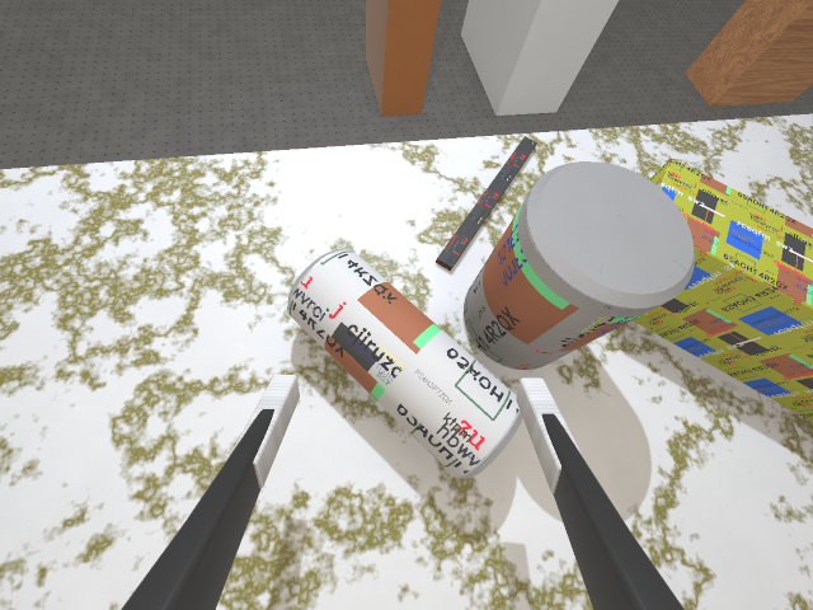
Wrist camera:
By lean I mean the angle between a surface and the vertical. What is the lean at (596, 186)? Around 90 degrees
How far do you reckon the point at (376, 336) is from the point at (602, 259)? Around 10.4 centimeters
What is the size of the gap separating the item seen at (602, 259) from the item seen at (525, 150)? Around 1.8 centimeters
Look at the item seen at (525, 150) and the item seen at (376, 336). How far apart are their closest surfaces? Around 5.2 centimeters
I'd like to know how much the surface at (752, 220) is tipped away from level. Around 0 degrees
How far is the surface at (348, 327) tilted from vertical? Around 59 degrees
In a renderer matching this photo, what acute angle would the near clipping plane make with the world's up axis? Around 65 degrees
